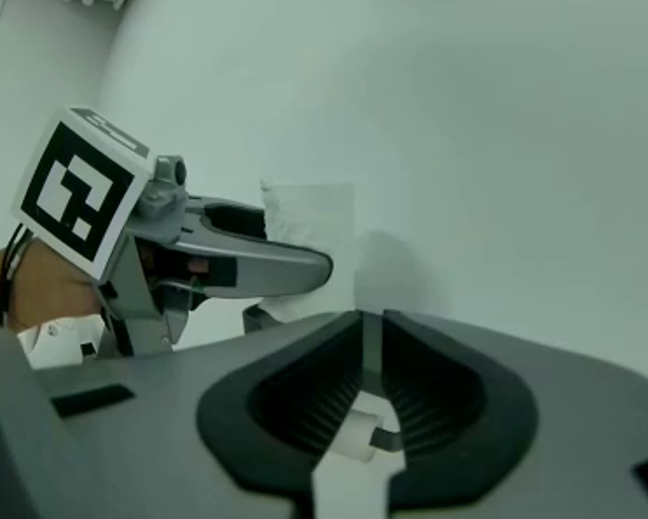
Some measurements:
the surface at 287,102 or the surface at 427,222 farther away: the surface at 287,102
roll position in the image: 308,210
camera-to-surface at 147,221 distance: 6 in
